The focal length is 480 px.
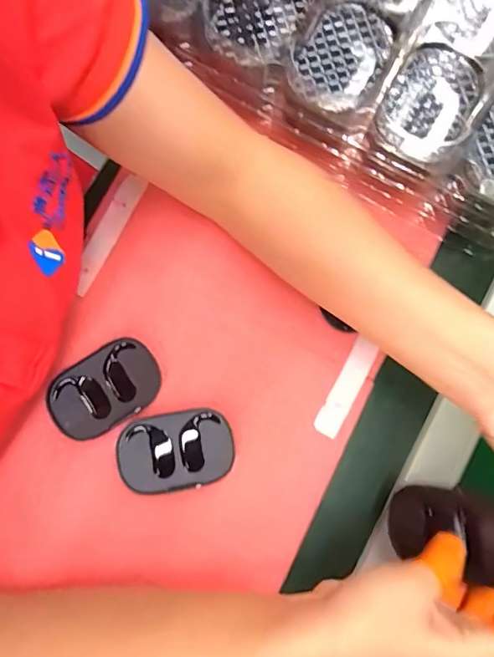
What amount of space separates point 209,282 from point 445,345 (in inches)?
7.47

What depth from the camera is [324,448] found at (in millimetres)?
380

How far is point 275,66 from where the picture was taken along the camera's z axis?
36.0 centimetres

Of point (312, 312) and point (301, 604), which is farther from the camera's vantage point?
point (312, 312)

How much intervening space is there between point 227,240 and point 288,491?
20.8 cm

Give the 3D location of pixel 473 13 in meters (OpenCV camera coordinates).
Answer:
(0.177, -0.246, 0.373)

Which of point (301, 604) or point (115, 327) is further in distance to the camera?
point (115, 327)

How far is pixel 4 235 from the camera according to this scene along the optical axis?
0.25 m

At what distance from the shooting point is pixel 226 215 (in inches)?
13.48

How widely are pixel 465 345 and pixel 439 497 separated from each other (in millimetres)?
107

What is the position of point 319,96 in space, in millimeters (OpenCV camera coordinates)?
(54, -175, 360)

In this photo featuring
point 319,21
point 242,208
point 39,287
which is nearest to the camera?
point 39,287

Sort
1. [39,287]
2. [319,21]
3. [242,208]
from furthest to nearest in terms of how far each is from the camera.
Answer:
[319,21]
[242,208]
[39,287]

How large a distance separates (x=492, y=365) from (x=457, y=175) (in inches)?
5.71

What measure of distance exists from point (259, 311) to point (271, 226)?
9.1 centimetres

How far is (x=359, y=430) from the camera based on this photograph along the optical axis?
1.648 ft

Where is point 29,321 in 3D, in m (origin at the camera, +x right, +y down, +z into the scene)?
(-0.132, -0.004, 0.290)

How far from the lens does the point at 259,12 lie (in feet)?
1.20

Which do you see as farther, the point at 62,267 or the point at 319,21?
the point at 319,21

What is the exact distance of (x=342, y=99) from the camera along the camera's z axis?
0.36 m

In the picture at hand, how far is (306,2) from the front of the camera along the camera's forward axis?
36.7 cm

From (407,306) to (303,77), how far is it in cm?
19.6

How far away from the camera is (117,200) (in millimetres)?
404
